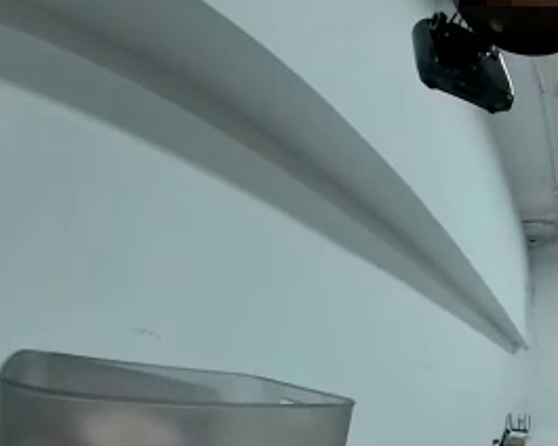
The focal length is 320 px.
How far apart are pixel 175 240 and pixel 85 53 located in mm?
334

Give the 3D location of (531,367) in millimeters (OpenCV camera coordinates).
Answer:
(3211, 1607, 3055)

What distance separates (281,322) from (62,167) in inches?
18.34

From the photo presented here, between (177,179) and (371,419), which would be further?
(371,419)

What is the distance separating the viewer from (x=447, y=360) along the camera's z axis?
1.30 metres

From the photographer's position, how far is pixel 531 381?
116.89 inches

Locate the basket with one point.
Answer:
[161, 434]

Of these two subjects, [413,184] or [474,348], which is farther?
[474,348]

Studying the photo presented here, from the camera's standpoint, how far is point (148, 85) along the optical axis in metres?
0.52

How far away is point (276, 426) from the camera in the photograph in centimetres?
24.2

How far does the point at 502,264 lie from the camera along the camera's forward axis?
1.80m

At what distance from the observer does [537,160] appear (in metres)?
2.58

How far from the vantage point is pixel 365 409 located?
769 millimetres

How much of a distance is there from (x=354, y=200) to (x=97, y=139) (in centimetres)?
64.4

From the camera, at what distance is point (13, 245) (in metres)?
0.33

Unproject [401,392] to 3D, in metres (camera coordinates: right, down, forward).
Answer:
(0.425, 0.558, 0.928)

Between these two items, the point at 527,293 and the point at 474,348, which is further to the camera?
the point at 527,293

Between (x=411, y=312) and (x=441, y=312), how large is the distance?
344 mm
